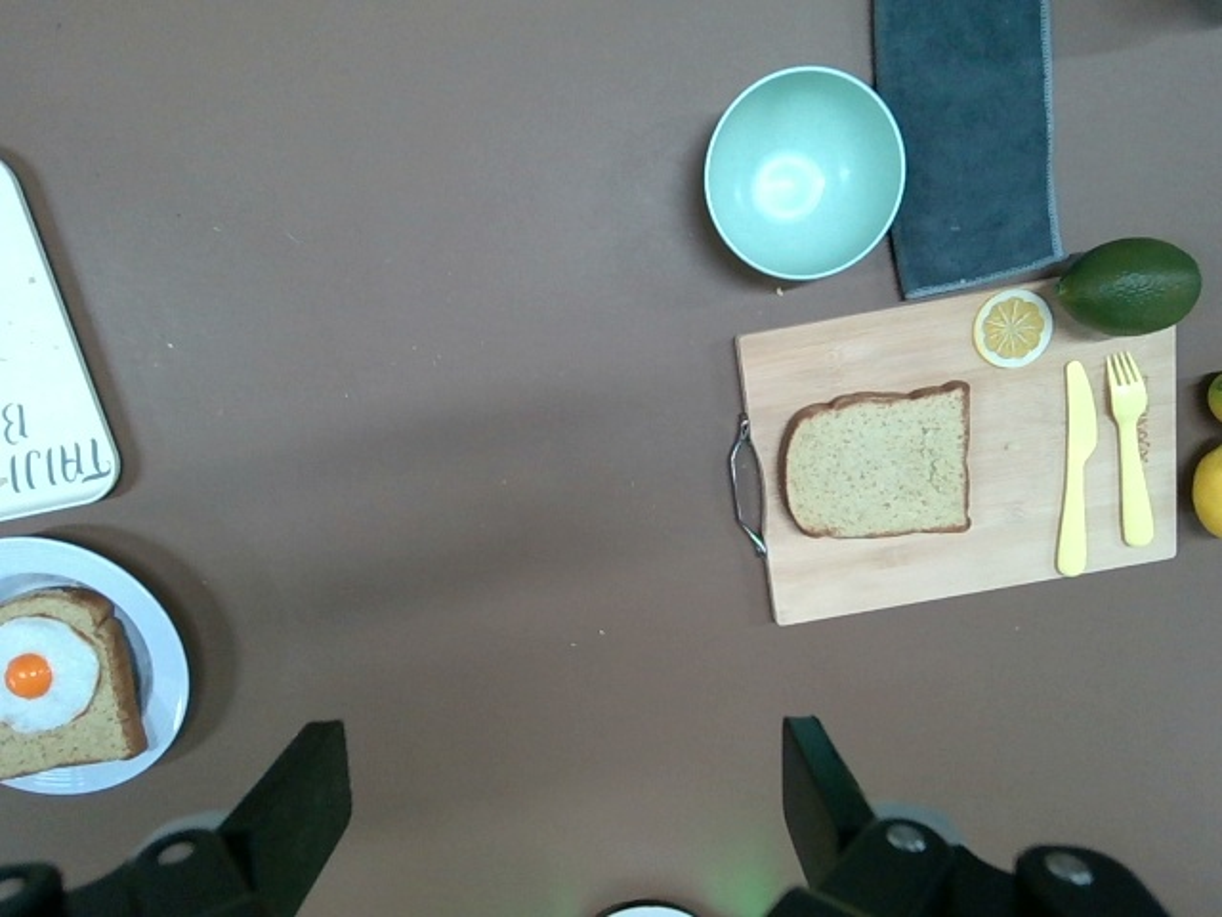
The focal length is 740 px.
I'd like the distance from the camera to the lemon slice seen at (1012, 333). In inches, please. Digits only.
Answer: 21.6
I'd like the distance from the camera to the pale knife seen at (1079, 400). In inches, please. Digits only.
Answer: 22.2
I'd like the distance from the camera to the wooden cutting board seen at (905, 348). In inches, please. Digits only.
Answer: 21.8
I'd like the distance from the camera to the plate seen at (31, 562). In inches, please. Digits only.
Answer: 22.2
Does the lemon slice seen at (1012, 333) have a width larger than 3 inches?
Answer: No
